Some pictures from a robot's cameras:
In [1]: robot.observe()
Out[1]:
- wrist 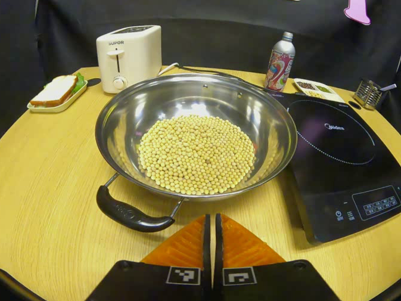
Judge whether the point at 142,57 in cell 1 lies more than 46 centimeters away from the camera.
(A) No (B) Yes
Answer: (A) No
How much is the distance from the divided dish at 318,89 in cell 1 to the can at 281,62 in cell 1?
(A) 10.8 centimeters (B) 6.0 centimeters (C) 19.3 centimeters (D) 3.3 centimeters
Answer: (C) 19.3 centimeters
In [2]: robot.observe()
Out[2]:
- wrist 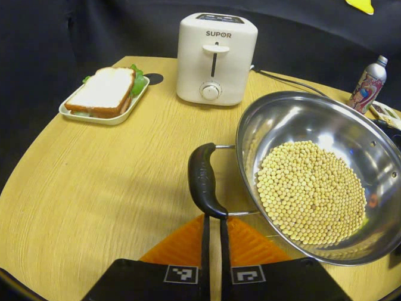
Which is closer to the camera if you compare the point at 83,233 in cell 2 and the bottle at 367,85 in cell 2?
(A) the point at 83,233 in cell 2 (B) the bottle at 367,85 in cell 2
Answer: (A) the point at 83,233 in cell 2
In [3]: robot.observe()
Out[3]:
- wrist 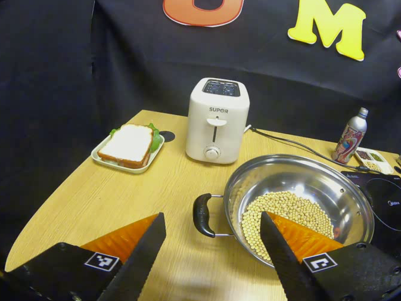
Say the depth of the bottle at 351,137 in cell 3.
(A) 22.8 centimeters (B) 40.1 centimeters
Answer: (B) 40.1 centimeters
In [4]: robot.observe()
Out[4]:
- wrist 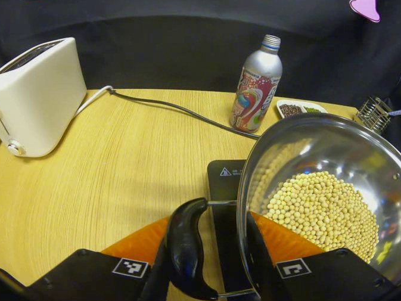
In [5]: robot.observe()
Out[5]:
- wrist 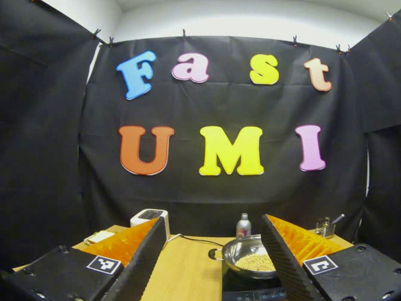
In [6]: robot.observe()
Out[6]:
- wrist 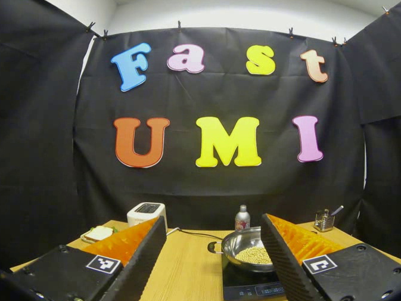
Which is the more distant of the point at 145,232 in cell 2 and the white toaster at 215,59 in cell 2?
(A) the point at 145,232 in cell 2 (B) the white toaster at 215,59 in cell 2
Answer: (B) the white toaster at 215,59 in cell 2
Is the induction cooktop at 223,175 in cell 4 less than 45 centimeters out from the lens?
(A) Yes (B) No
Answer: (A) Yes
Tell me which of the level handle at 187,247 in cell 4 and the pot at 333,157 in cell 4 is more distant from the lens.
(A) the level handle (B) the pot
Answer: (B) the pot
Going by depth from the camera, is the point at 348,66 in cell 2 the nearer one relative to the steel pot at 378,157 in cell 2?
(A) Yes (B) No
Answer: (B) No
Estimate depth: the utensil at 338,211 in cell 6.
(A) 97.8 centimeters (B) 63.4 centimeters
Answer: (B) 63.4 centimeters
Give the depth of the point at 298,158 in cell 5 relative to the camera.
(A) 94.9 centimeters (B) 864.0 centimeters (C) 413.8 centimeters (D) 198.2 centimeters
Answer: (A) 94.9 centimeters
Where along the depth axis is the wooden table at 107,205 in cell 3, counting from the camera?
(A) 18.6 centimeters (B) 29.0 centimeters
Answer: (B) 29.0 centimeters
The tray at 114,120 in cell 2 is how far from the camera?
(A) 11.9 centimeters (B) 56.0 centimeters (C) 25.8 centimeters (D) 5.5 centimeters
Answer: (C) 25.8 centimeters
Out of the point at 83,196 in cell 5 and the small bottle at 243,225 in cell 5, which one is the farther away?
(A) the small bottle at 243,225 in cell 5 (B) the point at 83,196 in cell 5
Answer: (B) the point at 83,196 in cell 5
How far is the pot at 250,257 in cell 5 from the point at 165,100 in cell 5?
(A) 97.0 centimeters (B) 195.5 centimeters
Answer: (A) 97.0 centimeters
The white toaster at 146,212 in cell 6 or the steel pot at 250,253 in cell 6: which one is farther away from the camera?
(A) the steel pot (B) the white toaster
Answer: (B) the white toaster
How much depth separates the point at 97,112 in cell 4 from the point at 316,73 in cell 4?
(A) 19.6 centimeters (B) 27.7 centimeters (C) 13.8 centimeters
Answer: (C) 13.8 centimeters
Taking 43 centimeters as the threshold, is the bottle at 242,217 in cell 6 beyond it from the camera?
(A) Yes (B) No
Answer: (A) Yes
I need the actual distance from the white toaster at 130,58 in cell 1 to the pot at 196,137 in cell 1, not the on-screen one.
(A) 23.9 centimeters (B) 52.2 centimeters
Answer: (A) 23.9 centimeters
